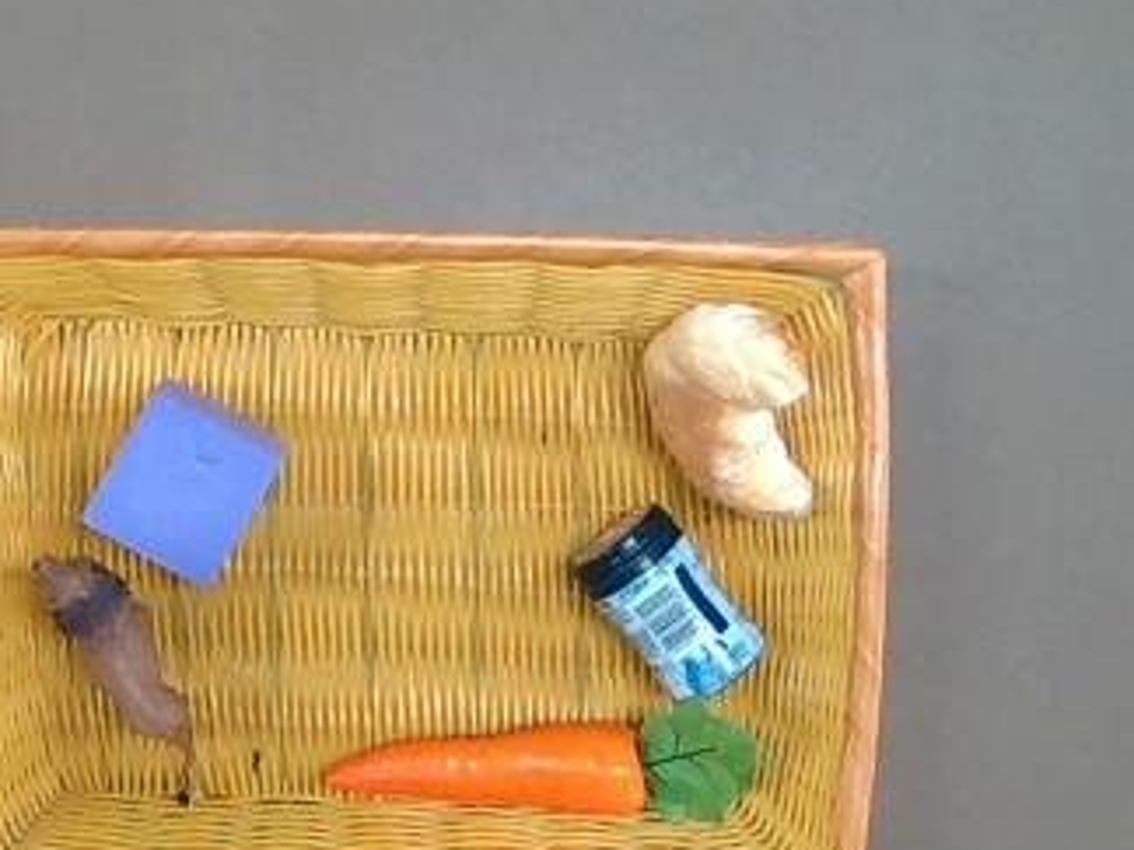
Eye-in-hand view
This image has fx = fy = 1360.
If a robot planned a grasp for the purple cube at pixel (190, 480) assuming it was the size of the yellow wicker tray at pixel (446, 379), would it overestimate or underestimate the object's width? Overestimate
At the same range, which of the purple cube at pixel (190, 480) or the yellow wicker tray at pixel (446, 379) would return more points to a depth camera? The yellow wicker tray
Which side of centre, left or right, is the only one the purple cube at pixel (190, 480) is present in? Left
